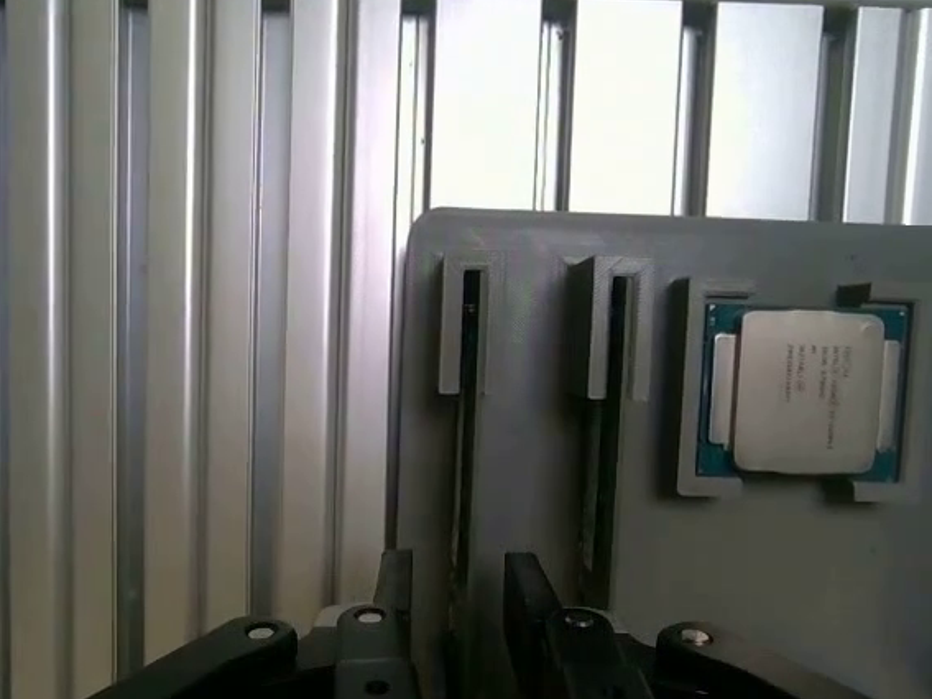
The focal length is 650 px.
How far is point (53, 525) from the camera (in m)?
0.190
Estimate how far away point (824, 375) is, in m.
0.165
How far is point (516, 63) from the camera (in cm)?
18.3
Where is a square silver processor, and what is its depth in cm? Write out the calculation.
Position in the image: (809, 365)
Edges: (807, 311), (807, 474)
Size in the image = 474 - 311 = 163 px
Real size: about 4.2 cm
Distance = focal length * real size / size in the image = 650 * 4.2 / 163 = 16.7 cm
